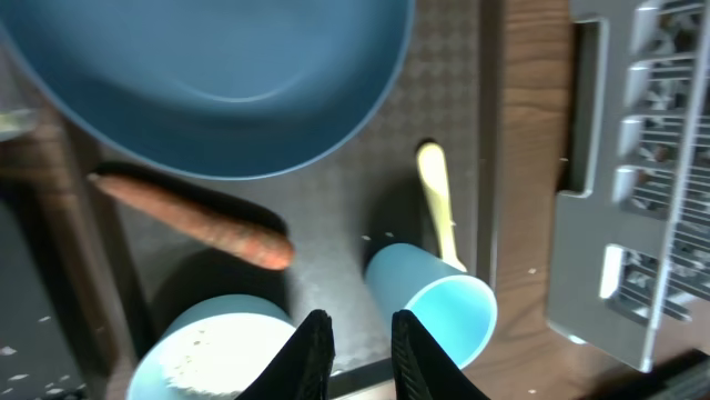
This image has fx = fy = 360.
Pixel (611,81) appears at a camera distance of 0.28 m.
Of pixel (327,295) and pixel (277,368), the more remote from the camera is pixel (327,295).
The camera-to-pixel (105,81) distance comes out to 0.20 m.
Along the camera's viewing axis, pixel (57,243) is 0.22 m out.
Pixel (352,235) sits 0.29 m from the camera.
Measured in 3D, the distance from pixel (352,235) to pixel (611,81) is 0.24 m.
